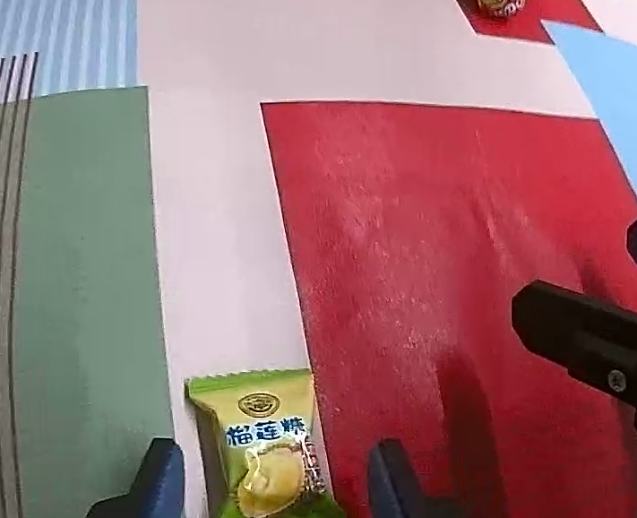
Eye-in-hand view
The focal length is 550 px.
i need the depth for point [618, 277]
(1) 18.0 cm
(2) 28.9 cm
=> 1
i need the depth for point [373, 250]
(1) 16.1 cm
(2) 8.7 cm
=> 1
i need the depth for point [244, 114]
(1) 12.3 cm
(2) 25.1 cm
(3) 8.6 cm
(4) 17.6 cm
=> 4
